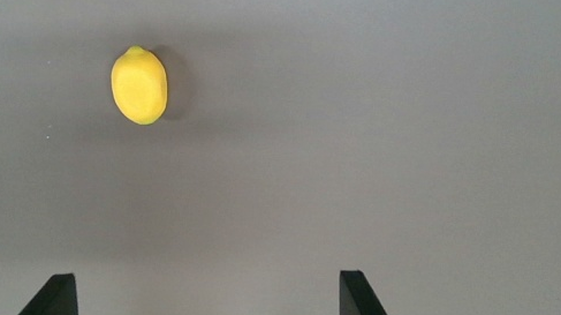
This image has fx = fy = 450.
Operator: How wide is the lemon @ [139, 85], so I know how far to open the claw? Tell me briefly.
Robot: 6.5 cm or so.
